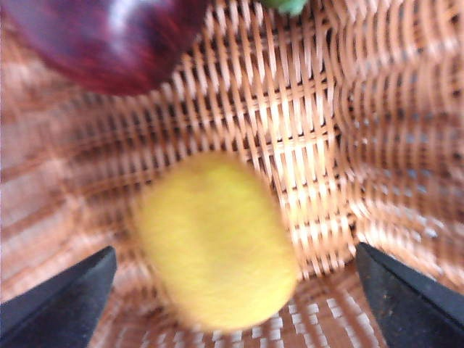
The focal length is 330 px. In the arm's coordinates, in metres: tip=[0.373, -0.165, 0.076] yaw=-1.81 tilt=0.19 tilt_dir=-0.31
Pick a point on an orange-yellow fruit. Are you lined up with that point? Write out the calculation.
Orange-yellow fruit: pixel (218, 243)
Going straight down, the gripper lands at: (240, 253)
Error right in the picture: about -0.008 m
Error up in the picture: about 0.006 m
Picture right, in the arm's axes = (cos(yaw), sin(yaw)) = (cos(-1.81), sin(-1.81)) = (-0.237, -0.972)
Picture up, in the arm's axes = (-sin(yaw), cos(yaw)) = (0.972, -0.237)
Move = error right * picture right + error up * picture up = -0.008 * (-0.237, -0.972) + 0.006 * (0.972, -0.237) = (0.008, 0.006) m
New position = tip + move = (0.373, -0.165) + (0.008, 0.006) = (0.381, -0.159) m
Length of the move = sqrt(0.008^2 + 0.006^2) = 0.010 m
Lined up (within 0.02 m)? 0.010 < 0.02, so yes
